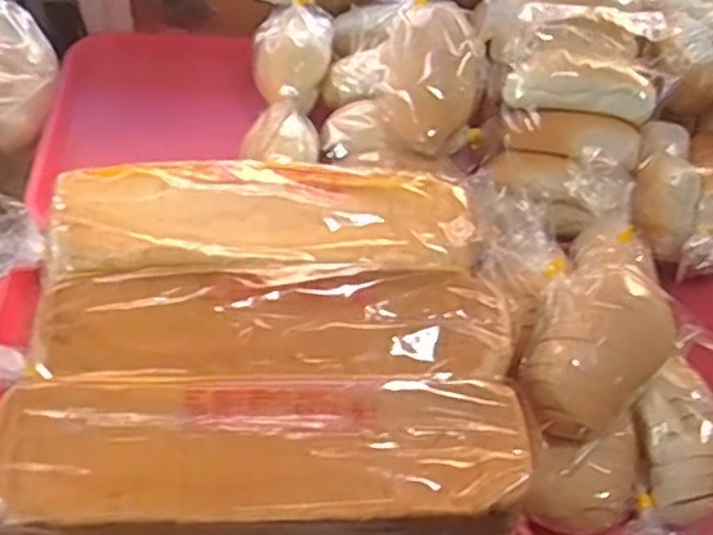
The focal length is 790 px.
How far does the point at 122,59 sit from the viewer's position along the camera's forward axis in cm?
84.3

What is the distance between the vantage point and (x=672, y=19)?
77.3cm

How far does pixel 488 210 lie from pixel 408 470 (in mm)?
230

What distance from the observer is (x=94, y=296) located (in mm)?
555

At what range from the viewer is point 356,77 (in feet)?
2.479

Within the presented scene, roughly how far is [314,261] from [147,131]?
1.007 ft

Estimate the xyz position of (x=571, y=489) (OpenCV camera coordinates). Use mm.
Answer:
(153, 158, 559)

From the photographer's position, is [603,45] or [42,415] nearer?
[42,415]

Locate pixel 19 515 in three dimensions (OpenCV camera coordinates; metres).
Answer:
(-0.194, 0.143, 0.452)

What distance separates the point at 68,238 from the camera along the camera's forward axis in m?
0.581

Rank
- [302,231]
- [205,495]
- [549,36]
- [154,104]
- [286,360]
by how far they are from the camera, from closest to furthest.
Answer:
[205,495] → [286,360] → [302,231] → [549,36] → [154,104]

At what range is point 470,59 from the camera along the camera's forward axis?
27.96 inches

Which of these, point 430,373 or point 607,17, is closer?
point 430,373

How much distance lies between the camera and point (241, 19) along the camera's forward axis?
0.859 meters

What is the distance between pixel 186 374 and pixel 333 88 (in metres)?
0.373

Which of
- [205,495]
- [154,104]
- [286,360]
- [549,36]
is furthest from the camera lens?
[154,104]

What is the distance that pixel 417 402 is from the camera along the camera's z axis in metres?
0.519

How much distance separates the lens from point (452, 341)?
1.819ft

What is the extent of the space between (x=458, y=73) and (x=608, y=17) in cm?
15.0

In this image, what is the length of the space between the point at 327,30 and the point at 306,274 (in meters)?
0.310

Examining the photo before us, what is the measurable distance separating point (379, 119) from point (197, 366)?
1.016ft

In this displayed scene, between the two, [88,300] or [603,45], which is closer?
[88,300]

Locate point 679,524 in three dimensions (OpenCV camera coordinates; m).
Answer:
(0.234, 0.187, 0.571)
